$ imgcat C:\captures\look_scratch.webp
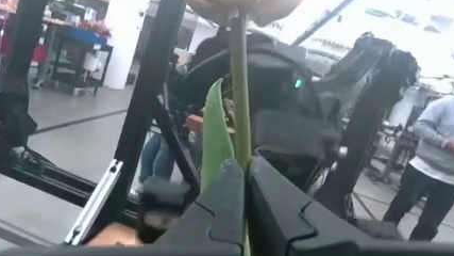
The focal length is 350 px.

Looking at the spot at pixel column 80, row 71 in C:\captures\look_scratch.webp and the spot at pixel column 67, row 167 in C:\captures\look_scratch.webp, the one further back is the spot at pixel column 80, row 71 in C:\captures\look_scratch.webp.
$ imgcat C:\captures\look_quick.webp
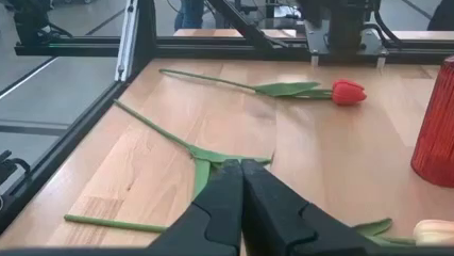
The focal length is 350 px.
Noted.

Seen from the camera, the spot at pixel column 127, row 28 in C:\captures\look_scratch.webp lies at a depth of 4.94 meters.
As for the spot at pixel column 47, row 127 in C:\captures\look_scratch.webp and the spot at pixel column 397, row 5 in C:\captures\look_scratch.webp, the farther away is the spot at pixel column 397, row 5 in C:\captures\look_scratch.webp.
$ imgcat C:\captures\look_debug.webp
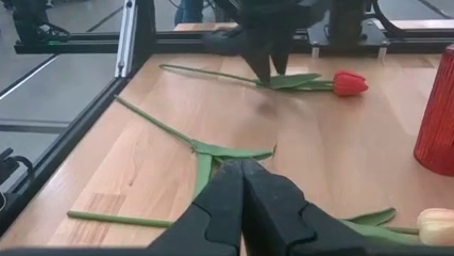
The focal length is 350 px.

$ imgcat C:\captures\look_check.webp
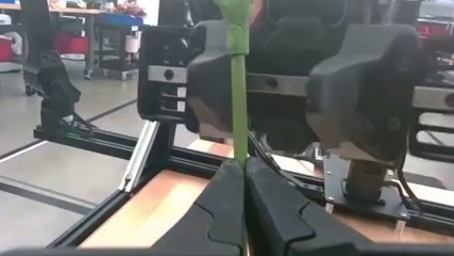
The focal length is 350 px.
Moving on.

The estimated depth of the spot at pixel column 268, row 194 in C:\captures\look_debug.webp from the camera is 0.08 meters.
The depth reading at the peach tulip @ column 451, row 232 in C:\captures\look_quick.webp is 0.25 meters.
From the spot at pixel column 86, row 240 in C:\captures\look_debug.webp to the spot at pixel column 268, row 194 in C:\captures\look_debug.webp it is 0.25 meters.
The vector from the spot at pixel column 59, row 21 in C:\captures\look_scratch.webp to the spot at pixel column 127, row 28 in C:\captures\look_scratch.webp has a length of 1.02 meters.
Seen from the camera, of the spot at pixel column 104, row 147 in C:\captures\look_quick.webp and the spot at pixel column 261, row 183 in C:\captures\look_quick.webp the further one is the spot at pixel column 104, row 147 in C:\captures\look_quick.webp.
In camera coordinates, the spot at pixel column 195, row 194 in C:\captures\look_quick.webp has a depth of 0.32 meters.
